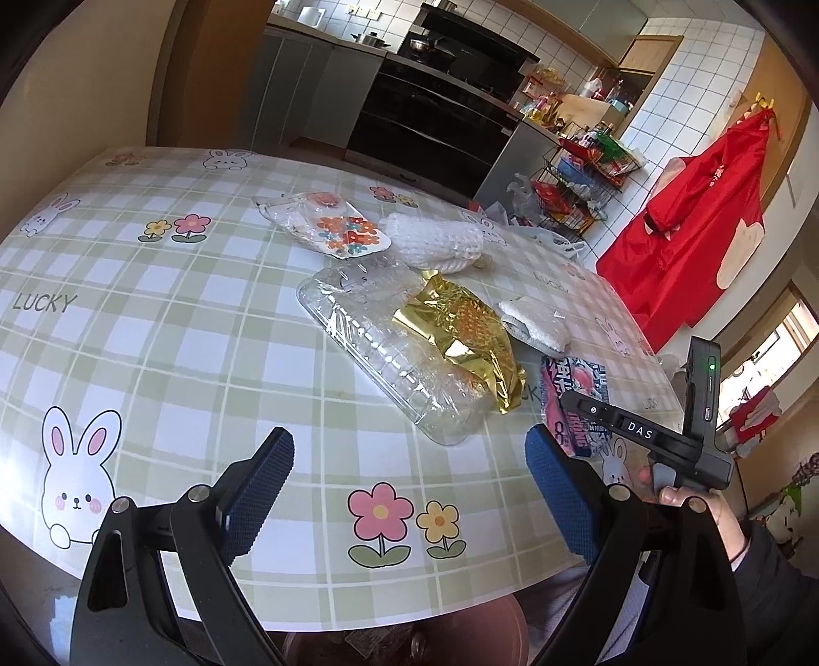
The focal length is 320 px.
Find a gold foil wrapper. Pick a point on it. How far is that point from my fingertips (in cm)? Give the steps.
Where the fingertips would meet: at (406, 422), depth ≈ 13.1 cm
Gold foil wrapper: at (461, 333), depth ≈ 23.1 cm
Ahead = object depth − fingertip depth = 23.1 − 13.1 = 10.0 cm
Right of the fingertips ≈ 4.0 cm
Down from the fingertips ≈ -4.0 cm
Total distance = √(ahead² + right² + down²) = √(10.0² + 4.0² + (-4.0)²) = 11.5 cm
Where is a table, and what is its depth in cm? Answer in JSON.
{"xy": [153, 333], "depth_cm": 17.5}
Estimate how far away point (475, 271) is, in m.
0.41
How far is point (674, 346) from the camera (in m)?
0.89
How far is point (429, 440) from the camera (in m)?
0.22
